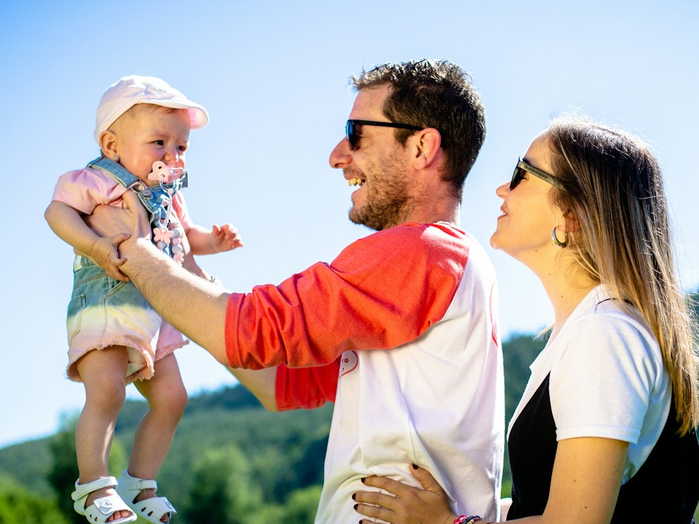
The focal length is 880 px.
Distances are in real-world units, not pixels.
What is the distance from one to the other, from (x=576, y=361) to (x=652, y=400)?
22 centimetres

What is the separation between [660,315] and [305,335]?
0.85 meters

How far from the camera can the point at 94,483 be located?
2.44 m

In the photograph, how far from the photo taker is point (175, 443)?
5459 centimetres

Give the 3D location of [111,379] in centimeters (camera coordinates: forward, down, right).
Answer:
(261, 35, -69)

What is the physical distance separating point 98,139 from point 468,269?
1.23 m

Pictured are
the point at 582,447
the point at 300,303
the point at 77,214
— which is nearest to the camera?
the point at 582,447

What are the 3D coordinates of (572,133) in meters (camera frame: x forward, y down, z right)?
(2.28, -0.33, 0.58)

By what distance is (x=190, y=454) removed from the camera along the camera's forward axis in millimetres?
51272

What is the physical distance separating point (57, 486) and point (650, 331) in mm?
35751

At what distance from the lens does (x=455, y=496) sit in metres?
2.23

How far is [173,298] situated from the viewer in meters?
2.23

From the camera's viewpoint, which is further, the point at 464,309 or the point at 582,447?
the point at 464,309

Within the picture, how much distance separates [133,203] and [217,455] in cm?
4511

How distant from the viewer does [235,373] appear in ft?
9.34

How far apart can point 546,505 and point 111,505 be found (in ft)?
3.88

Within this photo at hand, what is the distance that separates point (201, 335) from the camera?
85.0 inches

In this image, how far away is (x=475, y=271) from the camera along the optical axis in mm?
2319

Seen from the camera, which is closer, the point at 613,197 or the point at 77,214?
the point at 613,197

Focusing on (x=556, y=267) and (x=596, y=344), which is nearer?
(x=596, y=344)

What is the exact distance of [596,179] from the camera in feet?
7.20

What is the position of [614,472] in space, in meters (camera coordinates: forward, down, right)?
(1.83, 0.45, 0.57)

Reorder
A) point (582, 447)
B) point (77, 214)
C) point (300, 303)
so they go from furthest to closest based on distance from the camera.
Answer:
point (77, 214)
point (300, 303)
point (582, 447)
